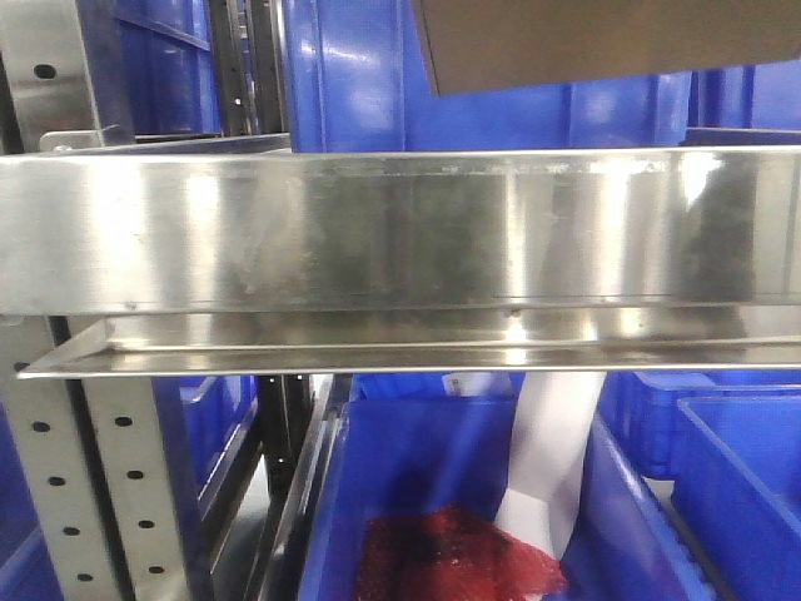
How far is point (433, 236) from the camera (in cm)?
26.7
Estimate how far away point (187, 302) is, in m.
0.27
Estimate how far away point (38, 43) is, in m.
0.36
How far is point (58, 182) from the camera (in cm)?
26.1
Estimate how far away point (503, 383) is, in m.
0.93
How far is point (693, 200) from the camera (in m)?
0.26
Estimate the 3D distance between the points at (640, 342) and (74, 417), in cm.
38.8
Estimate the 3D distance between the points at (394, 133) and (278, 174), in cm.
27.6
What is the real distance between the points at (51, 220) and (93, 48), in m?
0.16
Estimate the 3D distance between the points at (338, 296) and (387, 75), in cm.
29.6
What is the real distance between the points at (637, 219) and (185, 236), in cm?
19.5
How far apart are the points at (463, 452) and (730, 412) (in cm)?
39.9
